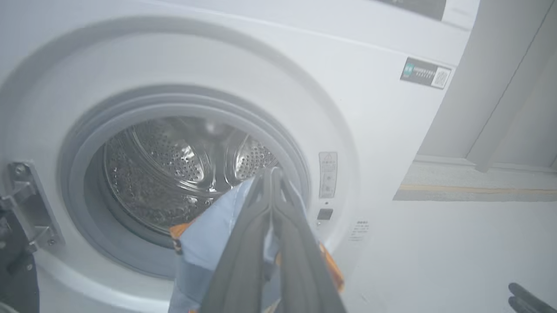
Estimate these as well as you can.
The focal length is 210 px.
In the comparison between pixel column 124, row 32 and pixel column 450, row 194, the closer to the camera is pixel column 124, row 32.
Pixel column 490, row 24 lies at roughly one hundred ten centimetres from the camera.
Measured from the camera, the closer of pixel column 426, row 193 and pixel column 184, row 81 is pixel column 184, row 81.
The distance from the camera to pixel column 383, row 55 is twenty-two centimetres.
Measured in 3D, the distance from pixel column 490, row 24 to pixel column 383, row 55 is one hundred fifty-two centimetres.
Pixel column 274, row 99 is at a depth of twenty-three centimetres.
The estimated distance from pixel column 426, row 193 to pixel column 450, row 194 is seventeen centimetres.
